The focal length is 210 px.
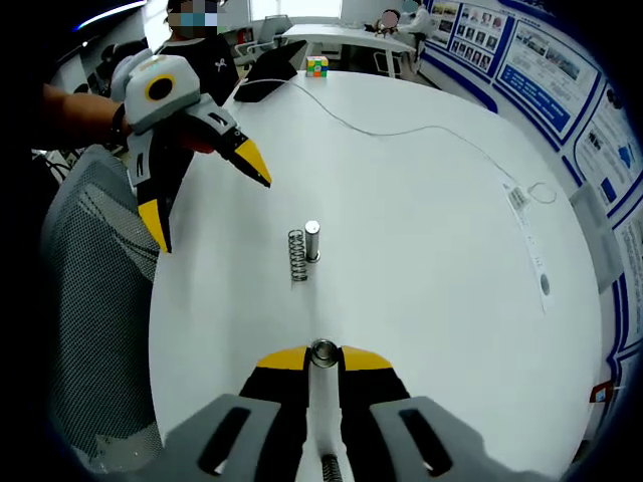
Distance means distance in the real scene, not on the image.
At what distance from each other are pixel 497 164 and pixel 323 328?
50.1 cm

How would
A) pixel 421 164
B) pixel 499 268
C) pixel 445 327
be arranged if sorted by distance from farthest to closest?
1. pixel 421 164
2. pixel 499 268
3. pixel 445 327

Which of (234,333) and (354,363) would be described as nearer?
(354,363)

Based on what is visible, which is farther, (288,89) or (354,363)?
(288,89)

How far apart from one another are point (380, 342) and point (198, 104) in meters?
0.294

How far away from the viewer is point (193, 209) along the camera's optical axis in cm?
23.4

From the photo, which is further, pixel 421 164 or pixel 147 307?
pixel 421 164

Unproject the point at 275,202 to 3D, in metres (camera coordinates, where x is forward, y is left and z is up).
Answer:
(0.243, 0.059, 0.054)

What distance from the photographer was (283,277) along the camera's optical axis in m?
0.204

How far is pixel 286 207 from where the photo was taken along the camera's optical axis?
9.47 inches

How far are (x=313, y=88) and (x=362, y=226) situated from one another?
1.305 ft

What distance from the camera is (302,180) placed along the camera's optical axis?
0.854 ft

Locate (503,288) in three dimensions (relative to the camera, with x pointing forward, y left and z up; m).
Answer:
(0.210, -0.244, -0.056)

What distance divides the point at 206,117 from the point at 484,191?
41.6cm

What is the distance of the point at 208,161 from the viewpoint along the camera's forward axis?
0.274 meters

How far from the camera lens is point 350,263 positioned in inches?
8.46

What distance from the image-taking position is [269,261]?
0.211 meters

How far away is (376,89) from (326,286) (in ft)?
1.682

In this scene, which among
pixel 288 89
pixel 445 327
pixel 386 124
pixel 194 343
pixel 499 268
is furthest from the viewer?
pixel 288 89

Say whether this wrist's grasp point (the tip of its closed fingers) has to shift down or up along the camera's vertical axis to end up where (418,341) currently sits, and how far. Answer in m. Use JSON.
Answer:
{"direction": "down", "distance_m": 0.032}

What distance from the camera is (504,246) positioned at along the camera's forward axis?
239 millimetres

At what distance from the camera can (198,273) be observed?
19.9cm

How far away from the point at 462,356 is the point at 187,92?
1.259ft

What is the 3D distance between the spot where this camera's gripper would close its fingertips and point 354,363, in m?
0.043

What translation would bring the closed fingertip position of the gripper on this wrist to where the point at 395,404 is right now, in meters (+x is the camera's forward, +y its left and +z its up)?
(-0.075, -0.018, 0.013)

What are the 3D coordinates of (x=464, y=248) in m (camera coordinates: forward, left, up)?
(0.232, -0.180, -0.001)

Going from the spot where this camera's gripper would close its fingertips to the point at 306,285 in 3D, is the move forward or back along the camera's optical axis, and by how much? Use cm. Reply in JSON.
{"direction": "forward", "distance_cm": 7.7}
